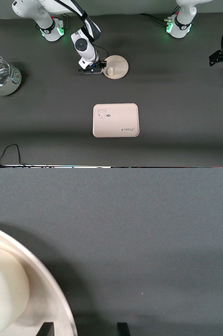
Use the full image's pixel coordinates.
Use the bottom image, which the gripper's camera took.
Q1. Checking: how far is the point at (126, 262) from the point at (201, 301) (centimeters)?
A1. 6.4 cm

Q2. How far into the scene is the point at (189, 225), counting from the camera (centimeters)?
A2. 16.5 cm

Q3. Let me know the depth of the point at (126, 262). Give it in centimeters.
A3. 17.4 cm

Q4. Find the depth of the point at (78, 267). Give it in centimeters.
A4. 17.8 cm

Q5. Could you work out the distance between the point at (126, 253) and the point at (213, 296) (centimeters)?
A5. 7.3 cm

